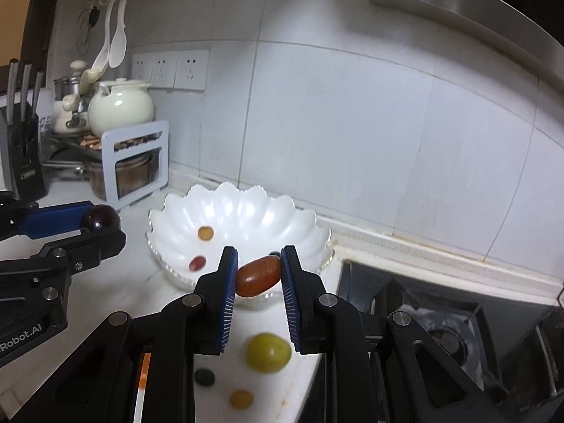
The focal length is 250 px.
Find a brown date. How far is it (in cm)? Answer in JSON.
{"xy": [258, 275], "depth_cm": 11.2}
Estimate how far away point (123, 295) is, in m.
0.278
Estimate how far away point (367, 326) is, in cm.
6.7
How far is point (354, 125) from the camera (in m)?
0.404
